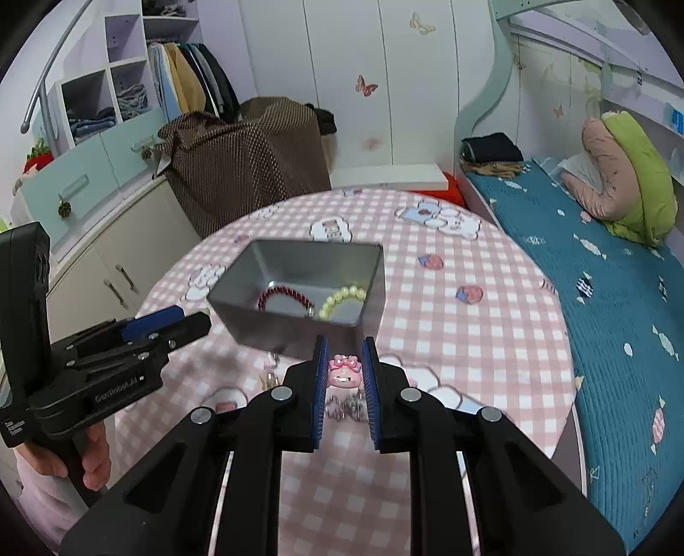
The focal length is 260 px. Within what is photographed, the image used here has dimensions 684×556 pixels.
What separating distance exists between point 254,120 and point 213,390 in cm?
84.0

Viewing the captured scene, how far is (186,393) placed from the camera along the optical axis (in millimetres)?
214

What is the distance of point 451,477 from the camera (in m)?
0.041

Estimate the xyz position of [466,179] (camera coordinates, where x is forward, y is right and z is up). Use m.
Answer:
(1.178, 0.639, 0.507)

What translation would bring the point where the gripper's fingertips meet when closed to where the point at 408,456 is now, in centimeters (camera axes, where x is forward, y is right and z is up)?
(2.6, 4.7, -9.2)

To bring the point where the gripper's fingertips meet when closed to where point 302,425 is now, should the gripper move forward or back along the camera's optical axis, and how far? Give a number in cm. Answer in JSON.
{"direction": "back", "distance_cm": 6.6}

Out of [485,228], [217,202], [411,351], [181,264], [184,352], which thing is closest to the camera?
[411,351]

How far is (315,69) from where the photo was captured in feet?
3.607

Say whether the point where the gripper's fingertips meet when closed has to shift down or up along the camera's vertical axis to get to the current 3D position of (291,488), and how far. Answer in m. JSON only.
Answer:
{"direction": "down", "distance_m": 0.118}

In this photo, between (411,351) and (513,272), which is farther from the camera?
(513,272)

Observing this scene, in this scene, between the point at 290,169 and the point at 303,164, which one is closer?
the point at 290,169

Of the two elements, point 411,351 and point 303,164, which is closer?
point 411,351

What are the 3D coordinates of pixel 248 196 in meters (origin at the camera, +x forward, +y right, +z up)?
(0.854, -0.328, 0.287)

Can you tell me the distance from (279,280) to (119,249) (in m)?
0.723

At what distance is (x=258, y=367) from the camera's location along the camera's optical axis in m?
0.233

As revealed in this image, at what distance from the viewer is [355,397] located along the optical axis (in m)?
0.199

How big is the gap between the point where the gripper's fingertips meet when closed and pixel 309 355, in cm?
10.1

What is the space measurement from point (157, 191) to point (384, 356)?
1.002 metres

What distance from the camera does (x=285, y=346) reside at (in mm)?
222

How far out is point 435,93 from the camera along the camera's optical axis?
3.653 ft

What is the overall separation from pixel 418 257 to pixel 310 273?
0.439 feet

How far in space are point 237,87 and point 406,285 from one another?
59.47 inches

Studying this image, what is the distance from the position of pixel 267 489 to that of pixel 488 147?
145.9 centimetres

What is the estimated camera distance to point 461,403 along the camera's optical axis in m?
0.178

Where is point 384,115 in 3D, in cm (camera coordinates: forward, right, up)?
(125.6, 24.0, 90.6)

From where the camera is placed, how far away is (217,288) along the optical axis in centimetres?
22.9

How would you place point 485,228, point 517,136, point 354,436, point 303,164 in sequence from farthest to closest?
1. point 517,136
2. point 303,164
3. point 485,228
4. point 354,436
